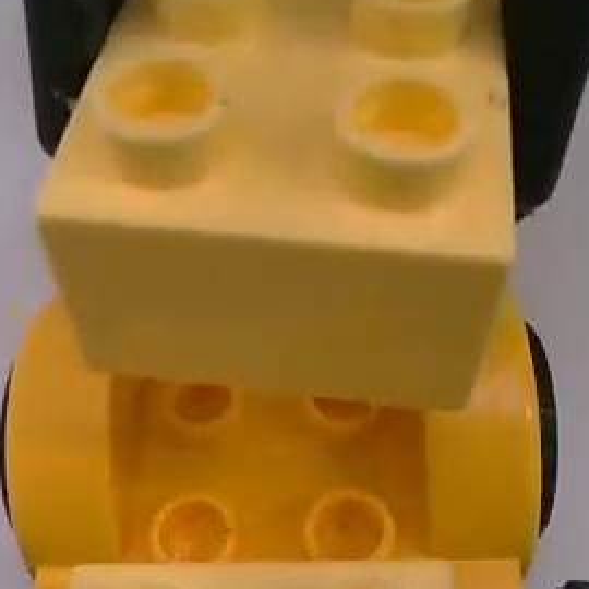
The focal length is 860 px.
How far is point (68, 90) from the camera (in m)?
0.069
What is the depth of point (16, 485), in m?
0.086
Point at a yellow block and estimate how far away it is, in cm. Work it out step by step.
Pixel: (278, 193)
Edges: (64, 138), (509, 186)
Size in the image = √((509 − 64)² + (186 − 138)²) = 448 px
True size ≈ 3.1 cm
Depth = focal length × true size ÷ size in the image = 860 × 3.1 ÷ 448 = 6.0 cm
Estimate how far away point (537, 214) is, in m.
0.139
